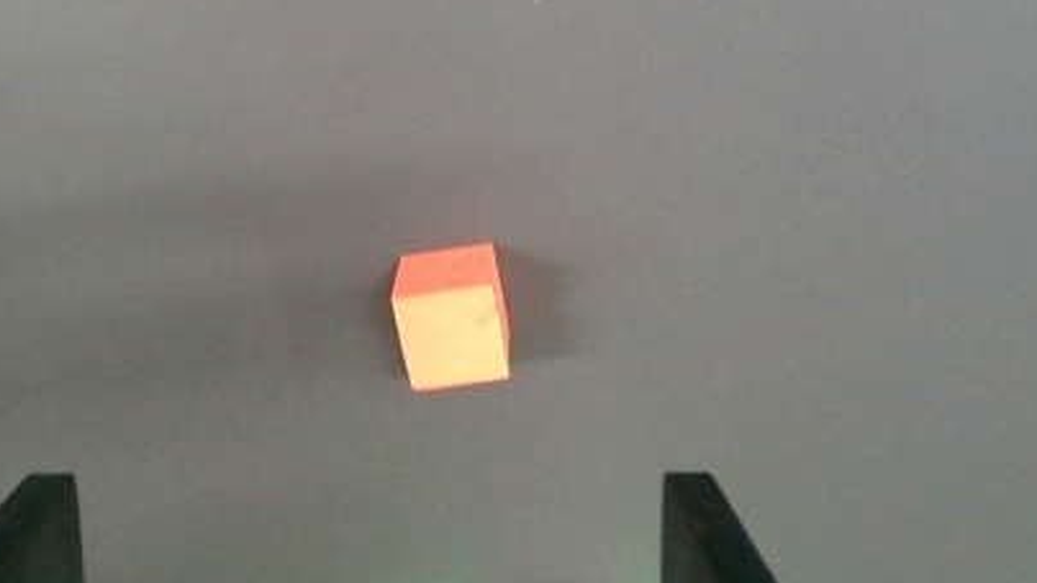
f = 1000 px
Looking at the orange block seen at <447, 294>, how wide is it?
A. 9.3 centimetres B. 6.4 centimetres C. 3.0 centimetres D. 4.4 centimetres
B
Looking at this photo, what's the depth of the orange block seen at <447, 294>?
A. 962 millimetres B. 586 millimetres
B
